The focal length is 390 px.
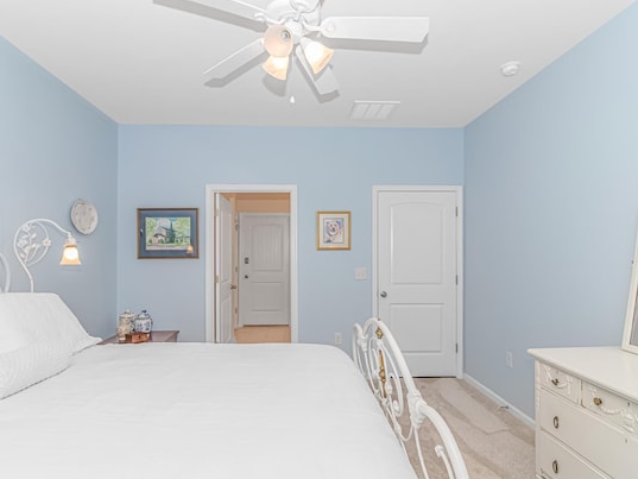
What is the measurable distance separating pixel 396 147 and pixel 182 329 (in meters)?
2.83

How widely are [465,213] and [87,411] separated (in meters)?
3.71

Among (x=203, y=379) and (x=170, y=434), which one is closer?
(x=170, y=434)

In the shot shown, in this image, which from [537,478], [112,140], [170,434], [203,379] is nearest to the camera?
[170,434]

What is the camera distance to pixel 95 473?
3.03ft

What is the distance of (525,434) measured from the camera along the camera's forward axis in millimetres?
2832

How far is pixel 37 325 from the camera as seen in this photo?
5.84 feet

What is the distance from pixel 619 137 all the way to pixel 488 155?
1433 mm

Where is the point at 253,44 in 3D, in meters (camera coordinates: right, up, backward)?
(-0.29, 0.86, -1.73)

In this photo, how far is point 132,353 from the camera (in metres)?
2.08

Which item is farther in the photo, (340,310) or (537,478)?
(340,310)

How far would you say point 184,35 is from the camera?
2.26 meters

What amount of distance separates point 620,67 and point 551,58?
545 millimetres

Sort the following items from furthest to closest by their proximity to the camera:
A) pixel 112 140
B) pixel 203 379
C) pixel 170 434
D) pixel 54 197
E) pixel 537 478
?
1. pixel 112 140
2. pixel 54 197
3. pixel 537 478
4. pixel 203 379
5. pixel 170 434

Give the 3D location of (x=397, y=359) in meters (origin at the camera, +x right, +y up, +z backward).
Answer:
(0.32, -0.50, -1.65)

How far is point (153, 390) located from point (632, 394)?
176 cm

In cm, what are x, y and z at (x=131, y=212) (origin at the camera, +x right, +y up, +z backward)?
(-187, 27, -381)

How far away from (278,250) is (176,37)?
476cm

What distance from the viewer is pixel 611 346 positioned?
2.18m

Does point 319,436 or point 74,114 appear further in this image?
point 74,114

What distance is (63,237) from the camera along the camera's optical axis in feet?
9.44

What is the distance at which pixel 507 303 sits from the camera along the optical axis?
10.9 ft

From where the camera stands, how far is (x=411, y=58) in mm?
2613
